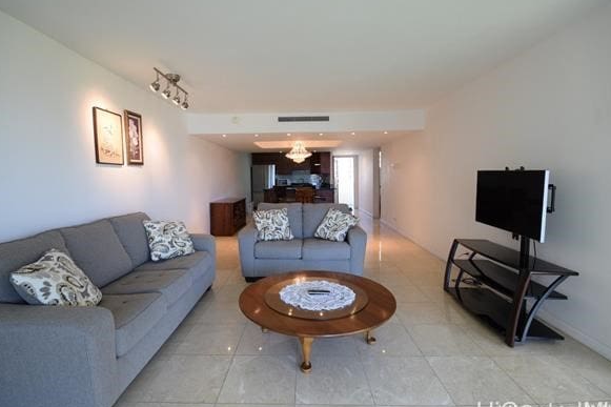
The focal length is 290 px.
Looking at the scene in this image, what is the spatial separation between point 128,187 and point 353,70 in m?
2.95

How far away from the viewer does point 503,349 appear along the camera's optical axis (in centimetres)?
227

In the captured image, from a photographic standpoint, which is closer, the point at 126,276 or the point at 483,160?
the point at 126,276

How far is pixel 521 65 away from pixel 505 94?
0.97 feet

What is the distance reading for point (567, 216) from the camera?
243cm

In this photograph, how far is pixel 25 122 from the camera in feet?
6.96

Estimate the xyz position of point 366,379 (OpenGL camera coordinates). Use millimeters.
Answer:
(398, -1156, -1933)

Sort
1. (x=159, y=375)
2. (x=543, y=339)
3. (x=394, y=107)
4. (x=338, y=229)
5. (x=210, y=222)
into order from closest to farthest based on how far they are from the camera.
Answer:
(x=159, y=375), (x=543, y=339), (x=338, y=229), (x=394, y=107), (x=210, y=222)

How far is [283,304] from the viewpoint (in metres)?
2.11

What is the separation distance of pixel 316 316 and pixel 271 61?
2.40m

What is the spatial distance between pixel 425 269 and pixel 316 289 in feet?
7.65

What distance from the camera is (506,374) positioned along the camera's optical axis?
1991 mm

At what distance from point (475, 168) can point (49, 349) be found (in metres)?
4.19

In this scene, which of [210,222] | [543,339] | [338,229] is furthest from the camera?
[210,222]

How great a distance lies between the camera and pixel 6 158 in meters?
1.99

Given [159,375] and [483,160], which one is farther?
[483,160]

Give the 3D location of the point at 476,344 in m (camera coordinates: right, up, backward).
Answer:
(1.35, -1.11, -2.33)

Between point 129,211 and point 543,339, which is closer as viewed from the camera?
point 543,339

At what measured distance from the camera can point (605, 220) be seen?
84.3 inches

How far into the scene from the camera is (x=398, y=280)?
3.67 metres

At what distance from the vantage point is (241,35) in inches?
91.0

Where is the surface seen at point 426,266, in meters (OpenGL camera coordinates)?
(1.72, -0.90, -4.19)

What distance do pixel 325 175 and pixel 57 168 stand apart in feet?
26.8
